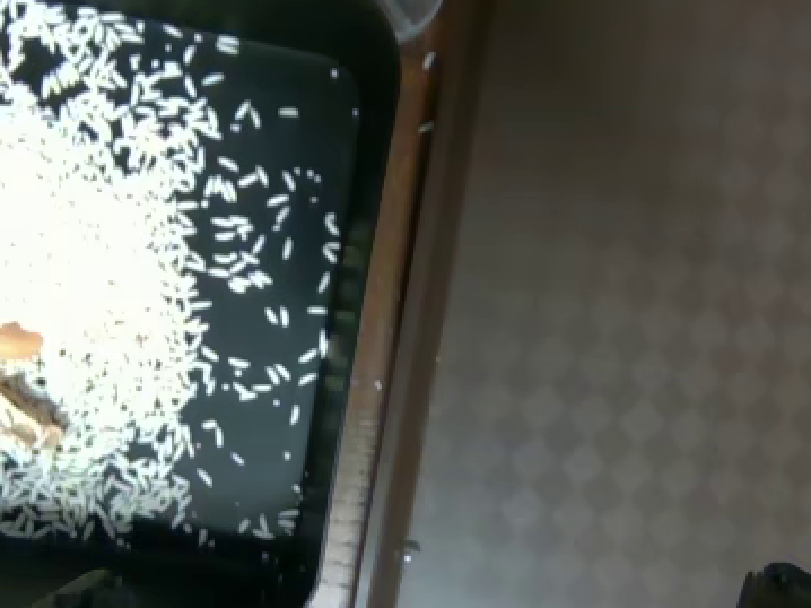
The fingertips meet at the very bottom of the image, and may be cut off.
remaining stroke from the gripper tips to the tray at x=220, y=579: 108mm
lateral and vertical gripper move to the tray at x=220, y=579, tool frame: 69mm left, then 99mm down
